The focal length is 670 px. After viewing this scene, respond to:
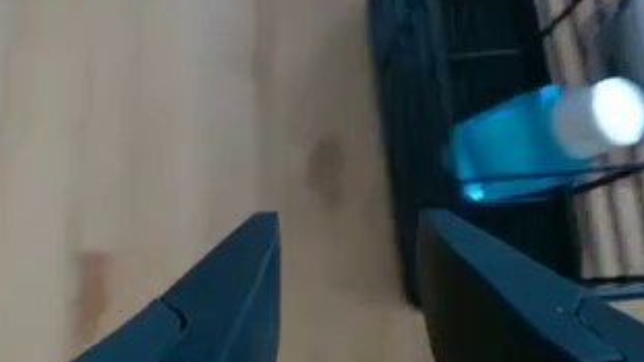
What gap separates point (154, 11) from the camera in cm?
32.1

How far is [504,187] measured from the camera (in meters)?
0.279

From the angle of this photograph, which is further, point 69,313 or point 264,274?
point 69,313

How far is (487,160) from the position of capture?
27.9 cm

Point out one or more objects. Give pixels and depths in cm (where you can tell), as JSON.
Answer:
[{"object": "small blue bottle", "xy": [543, 137], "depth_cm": 24.5}, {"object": "caddy", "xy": [529, 77]}]

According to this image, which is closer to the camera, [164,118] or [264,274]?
[264,274]

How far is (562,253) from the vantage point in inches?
12.23

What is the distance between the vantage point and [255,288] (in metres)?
0.077

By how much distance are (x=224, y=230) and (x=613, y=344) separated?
0.252 metres

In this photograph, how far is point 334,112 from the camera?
1.045ft

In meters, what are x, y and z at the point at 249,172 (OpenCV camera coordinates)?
(-0.034, -0.004, 0.312)

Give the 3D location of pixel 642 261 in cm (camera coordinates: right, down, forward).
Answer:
(14.7, 3.6, 31.6)

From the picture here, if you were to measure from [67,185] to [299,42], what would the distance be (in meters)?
0.129

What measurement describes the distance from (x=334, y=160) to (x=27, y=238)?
0.474ft

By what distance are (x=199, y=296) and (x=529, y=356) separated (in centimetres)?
3.5

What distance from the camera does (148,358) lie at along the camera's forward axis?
6.1cm

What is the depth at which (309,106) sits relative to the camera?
0.318 m

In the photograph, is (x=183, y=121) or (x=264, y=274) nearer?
(x=264, y=274)
